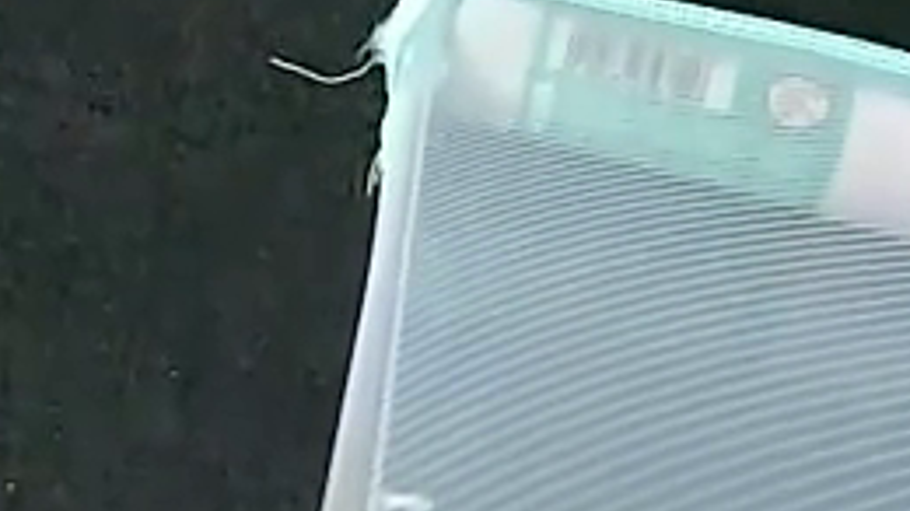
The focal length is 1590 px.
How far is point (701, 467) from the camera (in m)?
0.203
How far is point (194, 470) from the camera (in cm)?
24.3
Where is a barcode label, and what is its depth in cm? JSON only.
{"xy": [656, 68], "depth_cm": 22.6}
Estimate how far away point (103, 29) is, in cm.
23.5
